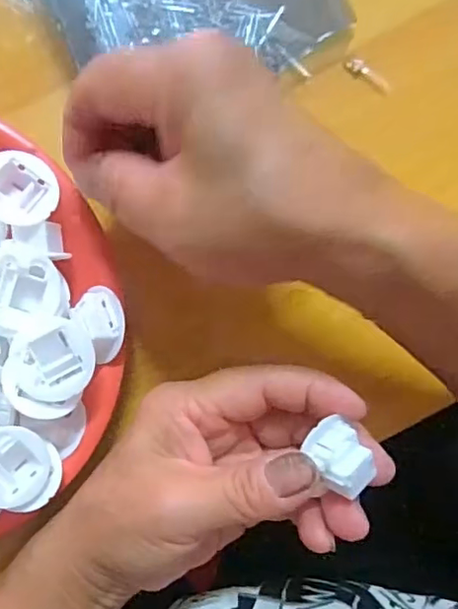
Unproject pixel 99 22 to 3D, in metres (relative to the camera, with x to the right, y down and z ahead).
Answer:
(-0.061, -0.124, 0.274)

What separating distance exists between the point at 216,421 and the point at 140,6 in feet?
0.630

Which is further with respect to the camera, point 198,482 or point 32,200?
point 32,200

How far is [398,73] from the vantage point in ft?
0.998

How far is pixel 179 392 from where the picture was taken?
224 mm

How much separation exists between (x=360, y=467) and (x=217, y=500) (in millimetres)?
54

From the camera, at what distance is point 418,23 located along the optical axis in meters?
0.309

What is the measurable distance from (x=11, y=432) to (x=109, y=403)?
0.149 ft

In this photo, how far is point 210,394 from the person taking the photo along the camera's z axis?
0.222m

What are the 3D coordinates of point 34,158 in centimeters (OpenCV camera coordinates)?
(-8.2, -6.0, 24.2)

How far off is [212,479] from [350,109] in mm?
191

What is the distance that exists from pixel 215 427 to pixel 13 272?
0.102 m

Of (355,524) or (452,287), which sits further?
(355,524)

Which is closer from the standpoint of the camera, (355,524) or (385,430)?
(355,524)

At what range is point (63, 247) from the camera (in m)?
0.249

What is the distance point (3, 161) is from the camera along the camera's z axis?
0.236 m

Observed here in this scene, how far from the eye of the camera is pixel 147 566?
205 mm

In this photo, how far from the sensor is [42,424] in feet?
0.764

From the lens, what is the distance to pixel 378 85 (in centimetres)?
29.9

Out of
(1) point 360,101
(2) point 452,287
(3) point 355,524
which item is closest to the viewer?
(2) point 452,287

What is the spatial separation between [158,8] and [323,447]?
210 mm

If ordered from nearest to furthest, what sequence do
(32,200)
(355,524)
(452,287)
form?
(452,287) → (355,524) → (32,200)

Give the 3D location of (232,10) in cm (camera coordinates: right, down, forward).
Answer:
(-0.1, -13.1, 28.7)
